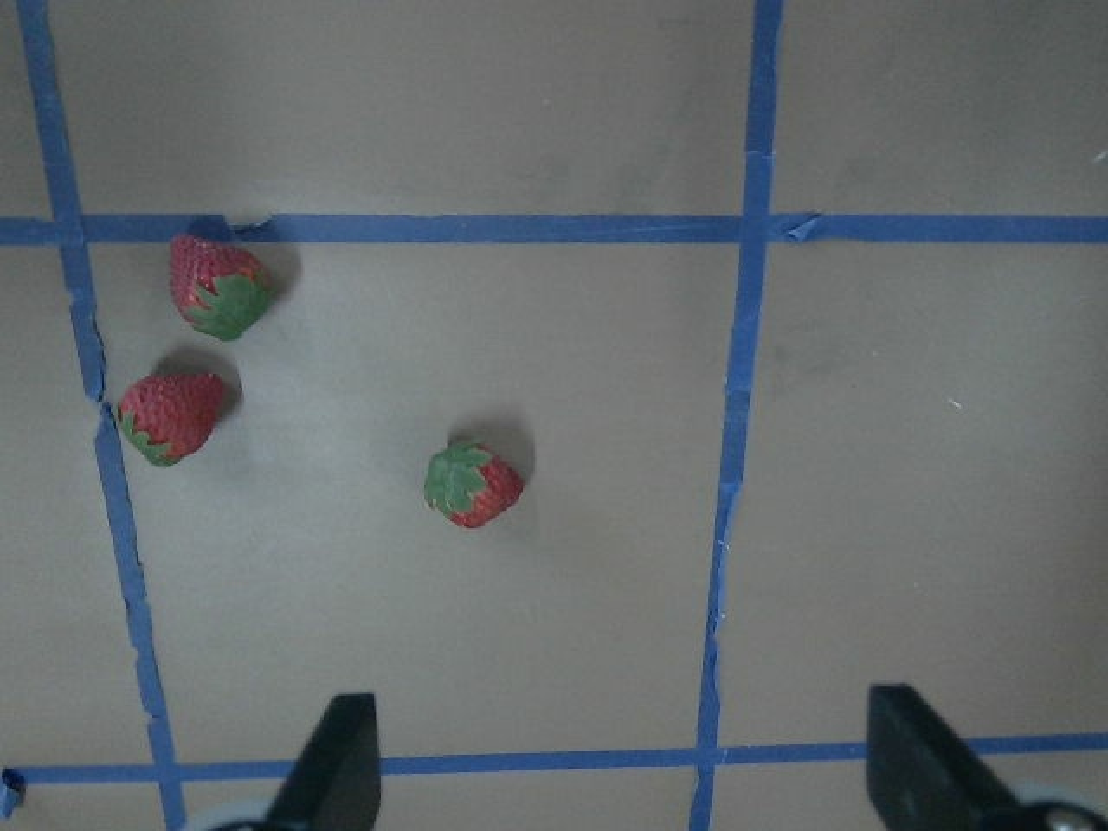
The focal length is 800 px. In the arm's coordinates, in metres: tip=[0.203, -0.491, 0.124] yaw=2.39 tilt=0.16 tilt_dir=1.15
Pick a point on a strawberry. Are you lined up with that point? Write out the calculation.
Strawberry: pixel (471, 485)
Where the gripper would land: (569, 461)
Offset right in the picture ≈ -0.037 m
Offset up in the picture ≈ 0.002 m
Picture right, in the arm's axes = (cos(yaw), sin(yaw)) = (cos(2.39), sin(2.39)) = (-0.731, 0.683)
Picture up, in the arm's axes = (-sin(yaw), cos(yaw)) = (-0.683, -0.731)
Move = offset right × picture right + offset up × picture up = -0.037 × (-0.731, 0.683) + 0.002 × (-0.683, -0.731) = (0.026, -0.027) m
Target = tip + move = (0.203, -0.491) + (0.026, -0.027) = (0.229, -0.518) m
Length of the move = √(0.026² + (-0.027)²) = 0.037 m
Lined up (within 0.02 m)? 0.037 ≥ 0.02, so no
